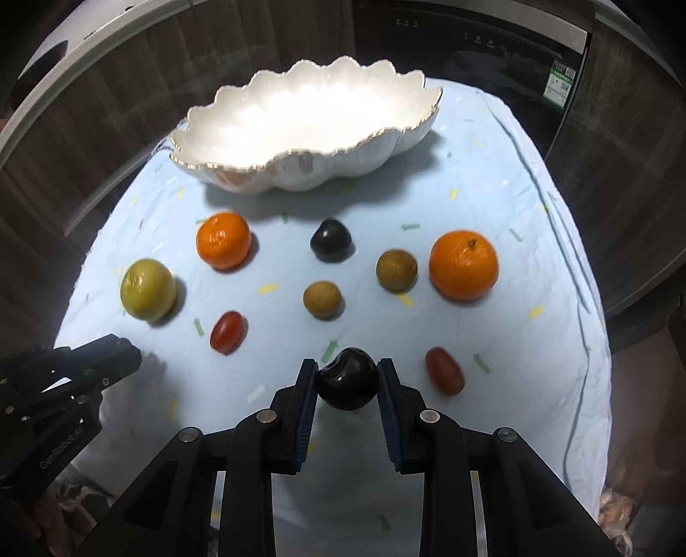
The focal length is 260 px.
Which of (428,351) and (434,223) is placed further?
(434,223)

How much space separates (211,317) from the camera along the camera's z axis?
0.172 meters

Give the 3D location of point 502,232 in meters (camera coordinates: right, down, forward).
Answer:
(0.126, -0.052, 0.183)

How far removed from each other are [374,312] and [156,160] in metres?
0.399

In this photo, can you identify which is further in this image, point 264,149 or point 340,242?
point 264,149

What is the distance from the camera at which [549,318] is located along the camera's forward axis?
146 mm

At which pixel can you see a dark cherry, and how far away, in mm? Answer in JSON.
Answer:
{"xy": [347, 378], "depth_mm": 105}

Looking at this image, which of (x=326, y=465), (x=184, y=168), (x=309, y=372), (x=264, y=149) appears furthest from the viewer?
(x=264, y=149)

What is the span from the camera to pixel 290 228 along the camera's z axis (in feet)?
0.666

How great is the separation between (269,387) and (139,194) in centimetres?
32.1

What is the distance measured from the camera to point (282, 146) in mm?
252

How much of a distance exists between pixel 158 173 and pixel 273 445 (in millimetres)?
385

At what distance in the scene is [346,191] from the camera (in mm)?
217

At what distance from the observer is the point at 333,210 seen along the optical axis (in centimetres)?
20.8

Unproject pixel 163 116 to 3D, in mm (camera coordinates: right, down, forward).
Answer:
(-440, -435, 408)

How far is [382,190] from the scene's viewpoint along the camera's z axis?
21.5cm

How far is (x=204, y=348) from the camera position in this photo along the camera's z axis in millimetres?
162

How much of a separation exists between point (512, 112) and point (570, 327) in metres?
0.445
